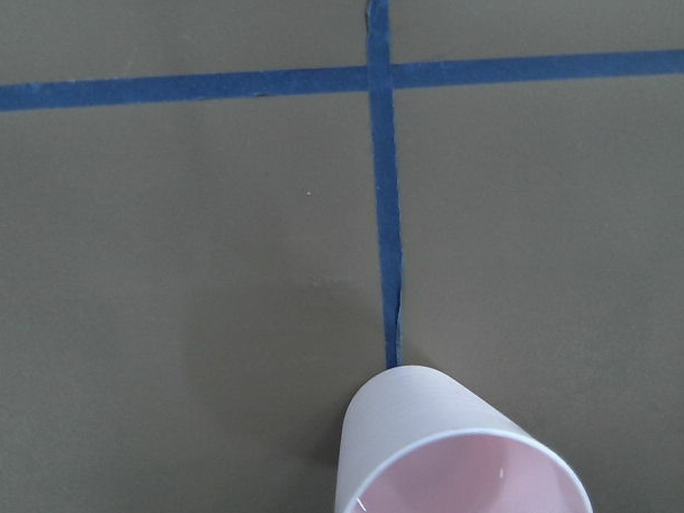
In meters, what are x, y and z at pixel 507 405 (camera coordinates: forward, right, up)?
(0.239, 0.076, -0.068)

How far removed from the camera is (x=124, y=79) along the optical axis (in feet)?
0.681

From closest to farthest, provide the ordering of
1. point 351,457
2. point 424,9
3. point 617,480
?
point 351,457 → point 424,9 → point 617,480

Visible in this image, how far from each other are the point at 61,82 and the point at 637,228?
25.0 cm

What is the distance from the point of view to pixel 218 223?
218 millimetres

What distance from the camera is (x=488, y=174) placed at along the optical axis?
0.223m

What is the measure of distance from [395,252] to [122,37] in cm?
13.9

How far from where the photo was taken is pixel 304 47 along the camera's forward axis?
0.692ft

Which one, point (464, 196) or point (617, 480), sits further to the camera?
point (617, 480)

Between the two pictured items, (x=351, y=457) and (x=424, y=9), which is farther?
(x=424, y=9)

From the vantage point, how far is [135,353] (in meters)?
0.222

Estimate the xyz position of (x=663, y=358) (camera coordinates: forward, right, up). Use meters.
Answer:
(0.240, 0.149, -0.047)

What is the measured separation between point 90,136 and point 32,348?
0.091 metres

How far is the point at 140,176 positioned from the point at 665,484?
0.911 feet

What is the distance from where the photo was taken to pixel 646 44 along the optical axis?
0.221 meters

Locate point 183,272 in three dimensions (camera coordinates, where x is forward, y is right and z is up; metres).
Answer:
(0.219, -0.066, -0.007)

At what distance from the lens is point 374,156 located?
0.716ft

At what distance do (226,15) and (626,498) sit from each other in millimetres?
281

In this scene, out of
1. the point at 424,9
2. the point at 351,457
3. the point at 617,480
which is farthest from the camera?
the point at 617,480

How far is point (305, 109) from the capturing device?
0.702 ft

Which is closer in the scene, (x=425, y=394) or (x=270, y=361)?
(x=425, y=394)

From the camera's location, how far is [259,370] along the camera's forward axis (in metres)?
0.227

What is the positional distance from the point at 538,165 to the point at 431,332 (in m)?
0.086
